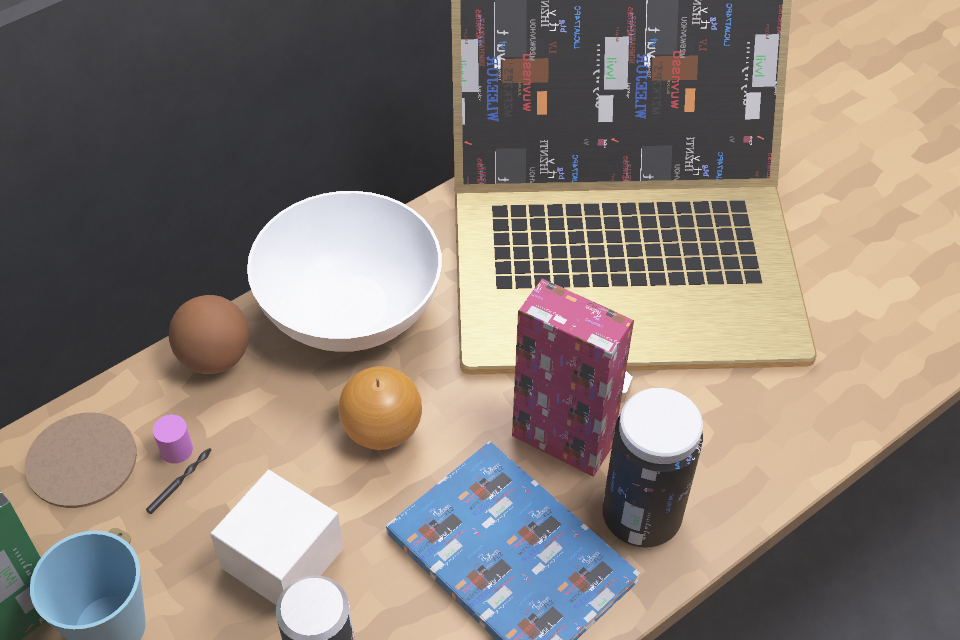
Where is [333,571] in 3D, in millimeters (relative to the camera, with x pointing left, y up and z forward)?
(124, -213, 1107)

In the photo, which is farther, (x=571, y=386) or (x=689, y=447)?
(x=571, y=386)

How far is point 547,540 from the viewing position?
111.0 cm

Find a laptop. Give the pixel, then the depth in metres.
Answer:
(626, 176), 1.360 metres

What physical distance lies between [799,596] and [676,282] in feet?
2.189

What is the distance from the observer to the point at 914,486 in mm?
1864

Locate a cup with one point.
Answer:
[90,588]

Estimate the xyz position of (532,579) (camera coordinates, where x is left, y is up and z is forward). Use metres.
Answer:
(-0.044, -0.216, 1.087)

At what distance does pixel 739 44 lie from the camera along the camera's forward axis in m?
1.312

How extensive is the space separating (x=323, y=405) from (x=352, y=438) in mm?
67

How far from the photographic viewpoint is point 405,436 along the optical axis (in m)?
1.152

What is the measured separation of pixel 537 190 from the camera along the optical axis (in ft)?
4.470

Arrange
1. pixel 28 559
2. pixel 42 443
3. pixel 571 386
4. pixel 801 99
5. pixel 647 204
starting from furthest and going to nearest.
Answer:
pixel 801 99 > pixel 647 204 > pixel 42 443 > pixel 571 386 > pixel 28 559

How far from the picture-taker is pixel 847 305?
128.8 cm

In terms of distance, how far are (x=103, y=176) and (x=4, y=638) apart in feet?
1.701

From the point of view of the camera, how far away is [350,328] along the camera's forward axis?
1.261 metres

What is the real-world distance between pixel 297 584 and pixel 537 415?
286 millimetres

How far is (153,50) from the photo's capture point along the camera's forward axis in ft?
4.276

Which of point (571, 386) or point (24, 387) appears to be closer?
point (571, 386)
